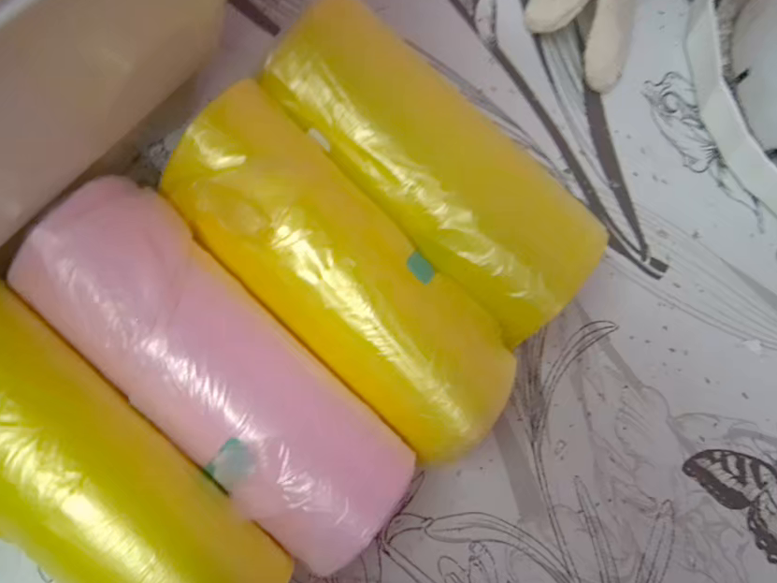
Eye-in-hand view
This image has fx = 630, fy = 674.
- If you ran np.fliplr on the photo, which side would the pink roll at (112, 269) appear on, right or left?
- Right
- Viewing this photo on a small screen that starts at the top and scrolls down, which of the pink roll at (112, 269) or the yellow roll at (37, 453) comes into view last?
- The yellow roll
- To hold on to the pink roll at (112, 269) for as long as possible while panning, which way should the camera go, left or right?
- Left
